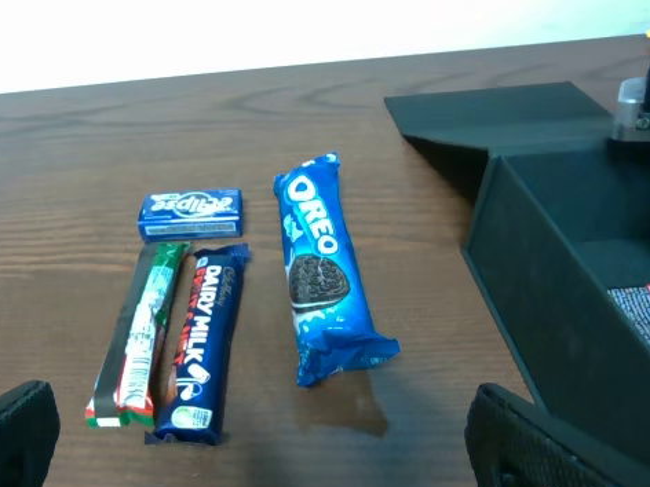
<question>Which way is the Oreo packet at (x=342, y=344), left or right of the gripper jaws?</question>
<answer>right</answer>
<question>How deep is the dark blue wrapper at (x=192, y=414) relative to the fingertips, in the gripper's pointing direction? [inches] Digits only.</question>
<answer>3.7</answer>
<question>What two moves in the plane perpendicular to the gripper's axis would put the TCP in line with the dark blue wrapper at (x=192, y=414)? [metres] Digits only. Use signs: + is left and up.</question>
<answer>(+0.033, -0.102)</answer>
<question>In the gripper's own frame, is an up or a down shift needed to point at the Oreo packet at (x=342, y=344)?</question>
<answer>down</answer>
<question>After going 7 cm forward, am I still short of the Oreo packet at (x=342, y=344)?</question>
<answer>yes</answer>
